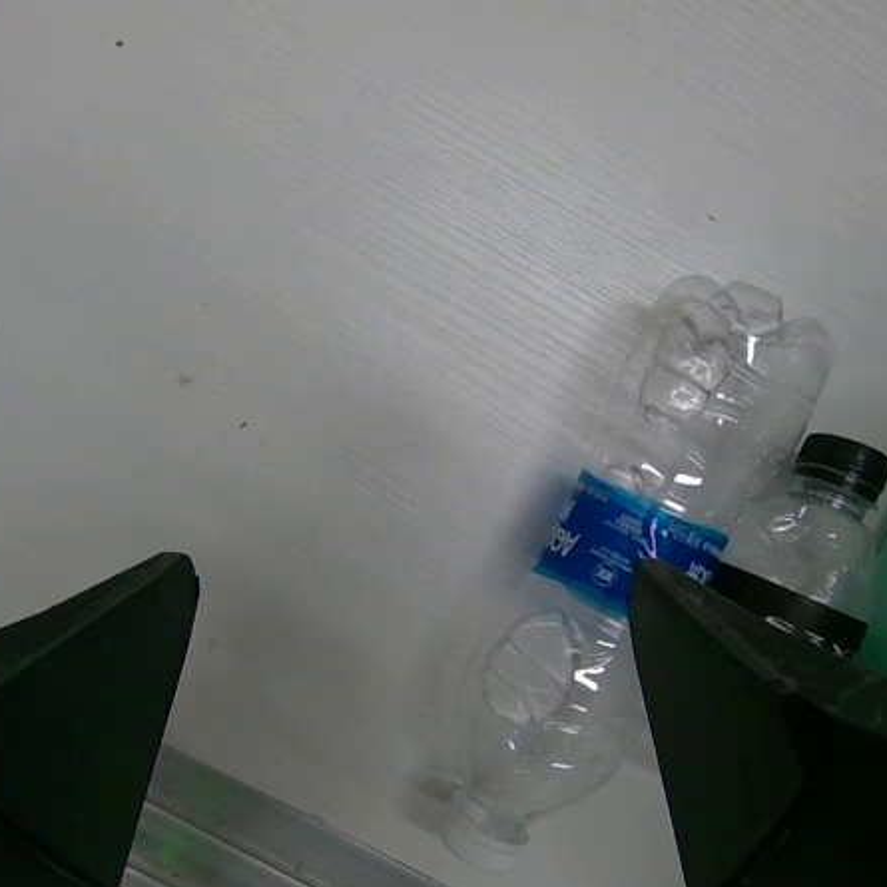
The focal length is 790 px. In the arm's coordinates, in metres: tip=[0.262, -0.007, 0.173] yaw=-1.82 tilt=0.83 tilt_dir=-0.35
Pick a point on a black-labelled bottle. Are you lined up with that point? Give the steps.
Black-labelled bottle: pixel (798, 563)
Going straight down, the gripper lands at: (379, 504)
Offset right in the picture ≈ 0.145 m
Offset up in the picture ≈ -0.018 m
Picture right, in the arm's axes = (cos(yaw), sin(yaw)) = (cos(-1.82), sin(-1.82)) = (-0.247, -0.969)
Picture up, in the arm's axes = (-sin(yaw), cos(yaw)) = (0.969, -0.247)
Move = offset right · picture right + offset up · picture up = 0.145 · (-0.247, -0.969) + (-0.018) · (0.969, -0.247) = (-0.053, -0.136) m
Target = tip + move = (0.262, -0.007) + (-0.053, -0.136) = (0.209, -0.143) m
Distance to move = √((-0.053)² + (-0.136)²) = 0.146 m
Lined up (within 0.02 m)? 0.146 ≥ 0.02, so no
